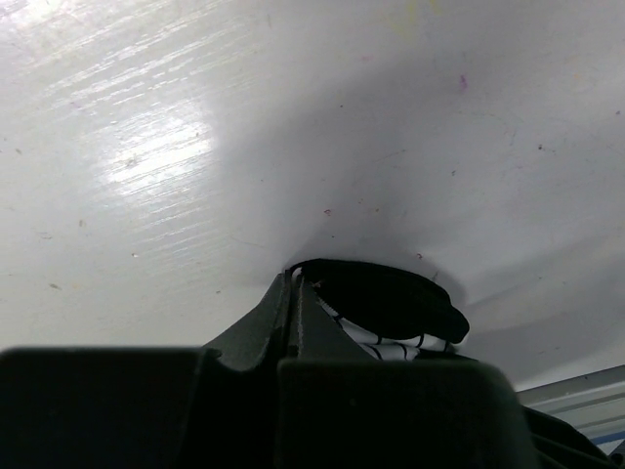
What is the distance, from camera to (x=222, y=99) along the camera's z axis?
0.361 feet

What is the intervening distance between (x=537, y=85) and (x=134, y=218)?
0.448ft

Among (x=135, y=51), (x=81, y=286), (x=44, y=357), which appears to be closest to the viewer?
(x=44, y=357)

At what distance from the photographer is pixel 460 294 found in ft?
0.545

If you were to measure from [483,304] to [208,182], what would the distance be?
0.130m

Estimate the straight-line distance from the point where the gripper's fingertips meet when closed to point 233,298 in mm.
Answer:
28

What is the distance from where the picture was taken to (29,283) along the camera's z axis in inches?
5.68

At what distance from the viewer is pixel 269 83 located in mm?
109

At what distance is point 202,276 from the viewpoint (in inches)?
5.86

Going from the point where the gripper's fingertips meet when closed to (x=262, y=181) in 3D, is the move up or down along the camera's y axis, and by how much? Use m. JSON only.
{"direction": "up", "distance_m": 0.036}

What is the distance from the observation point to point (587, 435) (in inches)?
9.90

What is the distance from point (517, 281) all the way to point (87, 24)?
0.177 meters

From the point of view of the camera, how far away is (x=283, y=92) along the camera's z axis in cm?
11.0

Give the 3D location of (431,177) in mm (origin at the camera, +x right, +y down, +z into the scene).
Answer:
(41, -20, 131)

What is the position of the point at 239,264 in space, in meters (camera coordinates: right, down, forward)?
(-0.027, 0.010, 0.147)

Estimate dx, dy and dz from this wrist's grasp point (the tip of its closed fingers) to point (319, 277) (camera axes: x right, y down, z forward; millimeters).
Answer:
(9, -2, -1)

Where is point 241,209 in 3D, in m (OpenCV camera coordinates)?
(-0.024, -0.009, 0.132)

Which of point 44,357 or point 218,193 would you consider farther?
point 218,193

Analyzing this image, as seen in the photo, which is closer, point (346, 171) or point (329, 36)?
point (329, 36)

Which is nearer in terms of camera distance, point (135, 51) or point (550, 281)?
point (135, 51)

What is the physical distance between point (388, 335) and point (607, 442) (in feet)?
0.727

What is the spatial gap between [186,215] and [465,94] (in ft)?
0.322

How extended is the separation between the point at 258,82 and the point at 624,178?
0.134 metres

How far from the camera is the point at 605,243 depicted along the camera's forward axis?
0.510ft

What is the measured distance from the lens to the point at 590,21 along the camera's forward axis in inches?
4.15

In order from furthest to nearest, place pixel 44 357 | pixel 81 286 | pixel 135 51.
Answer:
pixel 81 286
pixel 135 51
pixel 44 357

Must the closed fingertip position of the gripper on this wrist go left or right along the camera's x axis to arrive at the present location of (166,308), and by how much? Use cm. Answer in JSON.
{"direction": "left", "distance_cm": 5.4}
